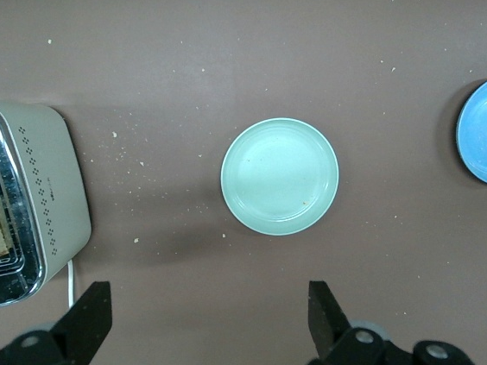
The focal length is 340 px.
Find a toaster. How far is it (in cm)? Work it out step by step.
Location: (21, 140)
Opposite edges: (22, 103), (22, 299)
Span in pixels = 299 - 103 = 196 px
Actual span: about 24.6 cm
Depth = focal length * actual span / span in pixels = 340 * 24.6 / 196 = 42.7 cm
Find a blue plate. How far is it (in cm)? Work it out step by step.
Location: (482, 122)
Opposite edges: (481, 85), (481, 179)
Span in pixels = 179 - 85 = 94 px
Actual span: about 16.0 cm
Depth = focal length * actual span / span in pixels = 340 * 16.0 / 94 = 57.9 cm
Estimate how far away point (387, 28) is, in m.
0.561
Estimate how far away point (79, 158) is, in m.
0.554
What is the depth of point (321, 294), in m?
0.133
